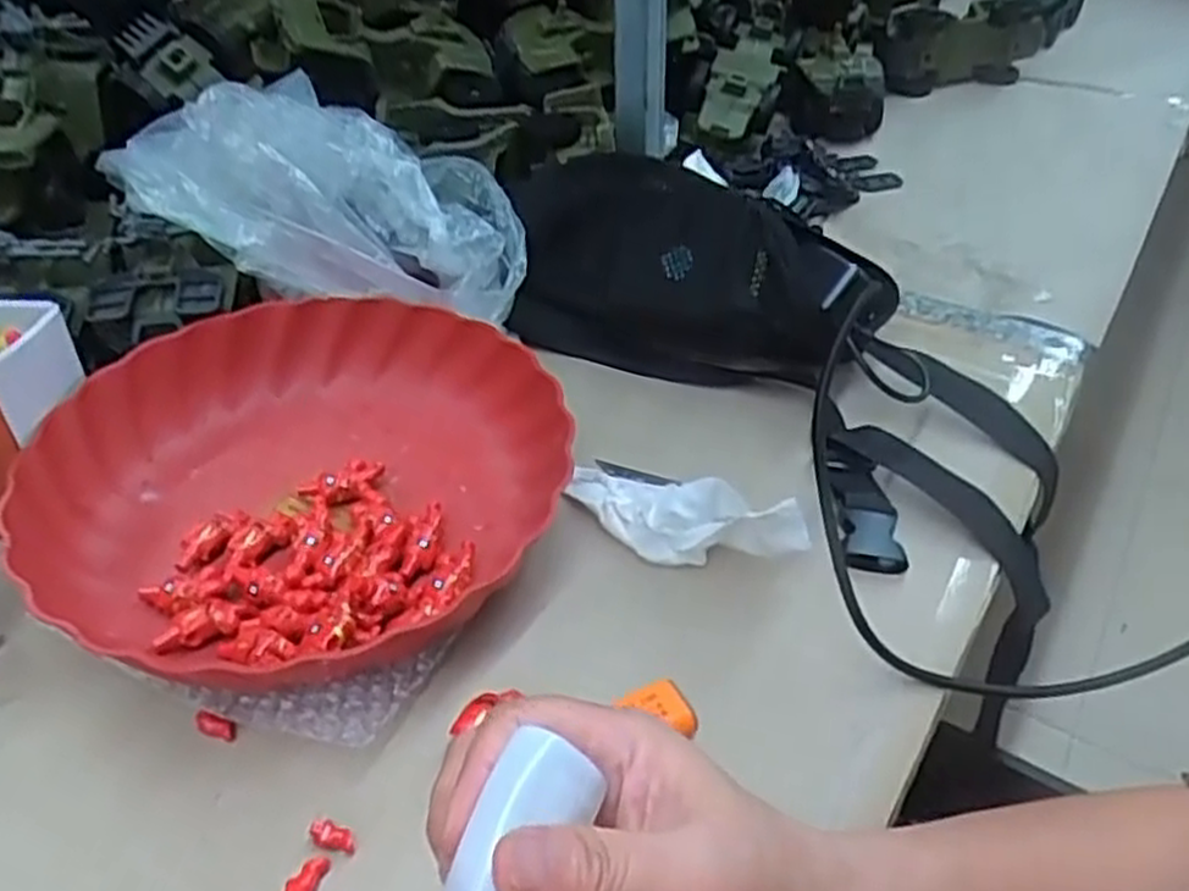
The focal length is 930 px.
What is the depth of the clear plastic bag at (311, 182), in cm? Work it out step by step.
Endpoints: (139, 131), (507, 319)
Real size: about 23.3 cm
Size in pixels = sqrt((507 - 139)^2 + (319 - 131)^2) = 413 px
Distance = focal length * real size / size in pixels = 930 * 23.3 / 413 = 52.5 cm
